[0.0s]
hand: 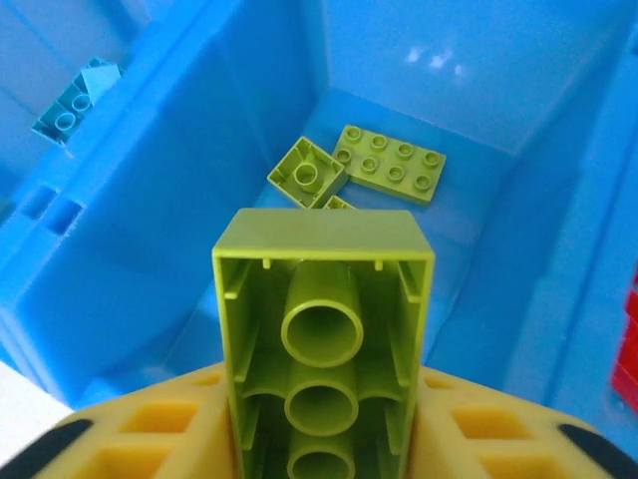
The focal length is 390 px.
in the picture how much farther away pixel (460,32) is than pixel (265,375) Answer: 10.2 centimeters
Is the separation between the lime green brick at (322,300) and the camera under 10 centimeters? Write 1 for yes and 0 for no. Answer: 1
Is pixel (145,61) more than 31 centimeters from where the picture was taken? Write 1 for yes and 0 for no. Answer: 0
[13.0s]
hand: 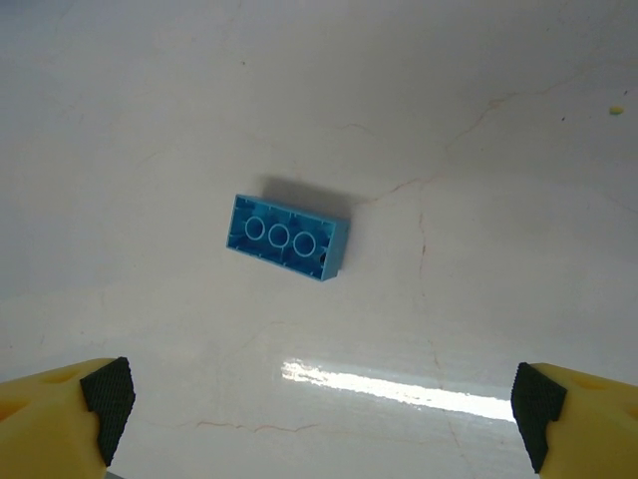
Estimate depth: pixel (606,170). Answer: 16.4 centimeters
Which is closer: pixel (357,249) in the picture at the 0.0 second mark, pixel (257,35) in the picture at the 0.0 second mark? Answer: pixel (357,249) in the picture at the 0.0 second mark
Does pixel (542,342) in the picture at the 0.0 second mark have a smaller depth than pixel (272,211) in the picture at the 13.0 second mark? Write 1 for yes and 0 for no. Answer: 1
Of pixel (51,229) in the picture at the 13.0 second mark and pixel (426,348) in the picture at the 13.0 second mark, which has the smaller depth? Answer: pixel (426,348) in the picture at the 13.0 second mark
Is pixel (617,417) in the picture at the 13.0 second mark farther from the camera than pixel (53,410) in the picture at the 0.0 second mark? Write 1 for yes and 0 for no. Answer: 0
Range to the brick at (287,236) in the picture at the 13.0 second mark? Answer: 21.5 centimeters
